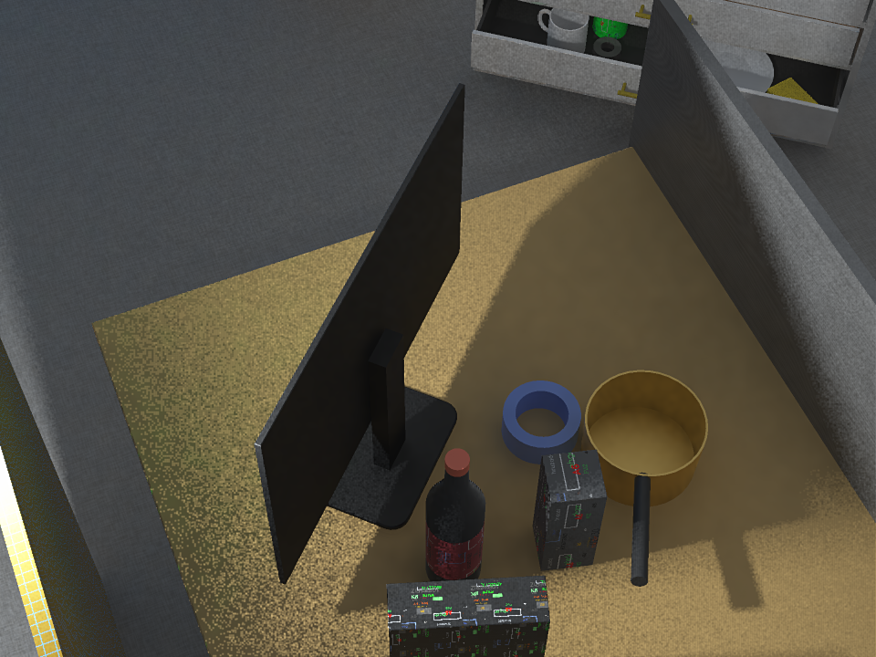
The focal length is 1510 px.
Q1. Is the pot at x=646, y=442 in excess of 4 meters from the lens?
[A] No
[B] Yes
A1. [A] No

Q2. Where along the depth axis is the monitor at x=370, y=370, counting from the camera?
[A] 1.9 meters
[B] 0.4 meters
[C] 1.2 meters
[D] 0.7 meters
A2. [A] 1.9 meters

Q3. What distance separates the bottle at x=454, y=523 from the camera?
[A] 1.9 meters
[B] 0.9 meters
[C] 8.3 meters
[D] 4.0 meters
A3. [A] 1.9 meters

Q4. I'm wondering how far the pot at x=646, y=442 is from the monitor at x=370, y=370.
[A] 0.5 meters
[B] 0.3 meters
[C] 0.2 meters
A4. [A] 0.5 meters

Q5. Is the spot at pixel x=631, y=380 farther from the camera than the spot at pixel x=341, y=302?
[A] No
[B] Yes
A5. [B] Yes

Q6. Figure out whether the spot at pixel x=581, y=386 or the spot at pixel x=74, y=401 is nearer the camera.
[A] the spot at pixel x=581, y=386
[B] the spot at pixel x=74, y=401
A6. [A] the spot at pixel x=581, y=386

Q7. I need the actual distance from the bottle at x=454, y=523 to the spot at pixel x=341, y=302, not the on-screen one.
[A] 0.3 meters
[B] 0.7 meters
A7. [A] 0.3 meters

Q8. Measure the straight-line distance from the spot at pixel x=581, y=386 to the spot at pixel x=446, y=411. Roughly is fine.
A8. 0.2 meters

